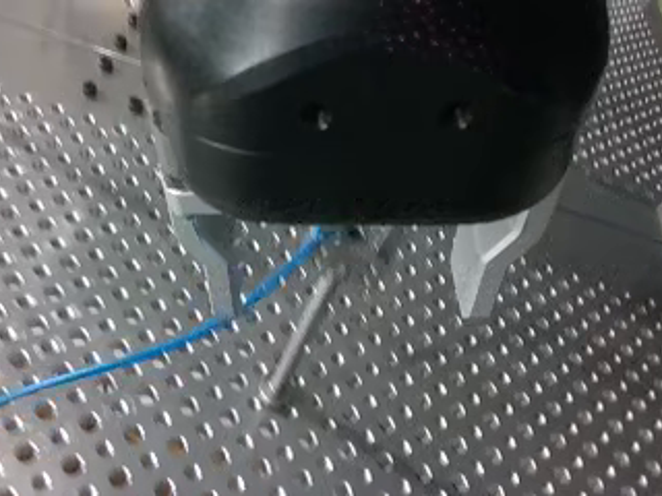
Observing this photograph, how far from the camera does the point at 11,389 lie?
275mm

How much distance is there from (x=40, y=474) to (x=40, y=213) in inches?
5.67

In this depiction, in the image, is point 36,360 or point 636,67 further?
point 636,67

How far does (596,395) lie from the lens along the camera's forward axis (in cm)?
38.3

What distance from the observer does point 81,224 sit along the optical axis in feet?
1.122

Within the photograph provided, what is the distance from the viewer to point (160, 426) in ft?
0.938

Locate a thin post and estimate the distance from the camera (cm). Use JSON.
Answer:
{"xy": [296, 342], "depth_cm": 27.9}

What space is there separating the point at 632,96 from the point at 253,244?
0.468m

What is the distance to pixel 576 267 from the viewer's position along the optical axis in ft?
1.488

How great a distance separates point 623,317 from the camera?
1.427 feet

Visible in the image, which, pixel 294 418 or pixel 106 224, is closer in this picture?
pixel 294 418

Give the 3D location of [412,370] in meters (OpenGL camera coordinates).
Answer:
(0.045, -0.068, -0.351)

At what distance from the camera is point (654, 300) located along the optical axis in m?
0.457

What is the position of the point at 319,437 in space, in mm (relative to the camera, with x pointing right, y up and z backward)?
(-6, -93, -308)

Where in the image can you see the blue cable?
(114, 362)

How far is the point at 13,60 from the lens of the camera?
406mm

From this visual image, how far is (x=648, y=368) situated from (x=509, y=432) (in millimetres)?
126

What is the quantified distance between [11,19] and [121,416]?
0.304 metres

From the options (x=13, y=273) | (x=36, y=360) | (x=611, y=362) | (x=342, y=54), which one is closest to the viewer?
(x=342, y=54)
